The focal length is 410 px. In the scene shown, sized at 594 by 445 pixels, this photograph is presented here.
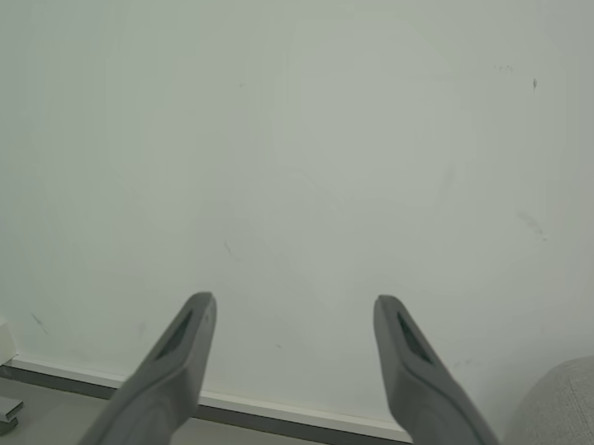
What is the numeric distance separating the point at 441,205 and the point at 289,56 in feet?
0.887

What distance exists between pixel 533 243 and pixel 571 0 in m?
0.266

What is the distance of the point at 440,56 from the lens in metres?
0.493

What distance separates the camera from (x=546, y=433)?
0.347 m

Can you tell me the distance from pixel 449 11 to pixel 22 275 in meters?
0.858

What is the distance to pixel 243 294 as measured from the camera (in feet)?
2.169

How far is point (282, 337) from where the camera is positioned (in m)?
0.662

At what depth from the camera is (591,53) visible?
0.447m

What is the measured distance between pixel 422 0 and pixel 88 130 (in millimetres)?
511

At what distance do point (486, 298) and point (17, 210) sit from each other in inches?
32.00

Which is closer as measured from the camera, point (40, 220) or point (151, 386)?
point (151, 386)

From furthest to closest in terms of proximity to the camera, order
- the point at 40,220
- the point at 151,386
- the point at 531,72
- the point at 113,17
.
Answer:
the point at 40,220, the point at 113,17, the point at 531,72, the point at 151,386

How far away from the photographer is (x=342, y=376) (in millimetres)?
647

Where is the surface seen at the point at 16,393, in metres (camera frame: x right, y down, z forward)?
(-0.623, 0.376, 0.849)

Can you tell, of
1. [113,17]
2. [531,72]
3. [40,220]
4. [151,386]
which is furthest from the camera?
[40,220]

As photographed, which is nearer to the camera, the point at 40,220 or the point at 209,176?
the point at 209,176

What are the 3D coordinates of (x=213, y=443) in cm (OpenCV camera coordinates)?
(-15.6, 40.8, 70.3)

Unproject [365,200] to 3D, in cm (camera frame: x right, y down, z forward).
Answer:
(9.2, -2.9, 56.1)

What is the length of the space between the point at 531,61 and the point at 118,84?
21.40 inches

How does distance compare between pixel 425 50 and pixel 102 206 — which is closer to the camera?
pixel 425 50

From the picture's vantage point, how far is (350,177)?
1.836 feet

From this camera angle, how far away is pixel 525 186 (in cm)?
49.7

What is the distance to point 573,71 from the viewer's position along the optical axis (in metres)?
0.456
